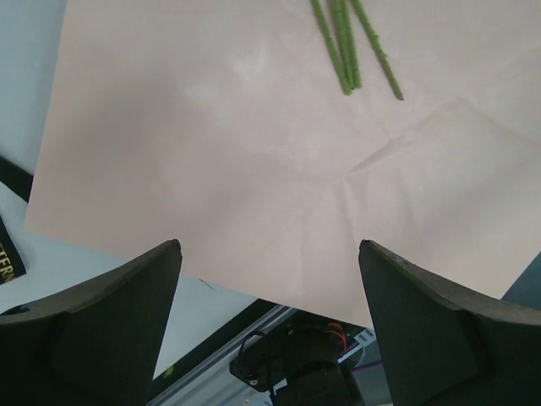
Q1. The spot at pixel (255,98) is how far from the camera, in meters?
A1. 0.294

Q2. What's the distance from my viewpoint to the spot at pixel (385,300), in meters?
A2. 0.113

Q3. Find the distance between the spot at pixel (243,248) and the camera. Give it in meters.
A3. 0.356

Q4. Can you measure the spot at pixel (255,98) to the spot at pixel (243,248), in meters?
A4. 0.154

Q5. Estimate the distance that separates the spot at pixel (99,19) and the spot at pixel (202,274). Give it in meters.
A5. 0.250

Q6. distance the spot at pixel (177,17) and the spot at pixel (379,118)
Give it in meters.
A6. 0.198

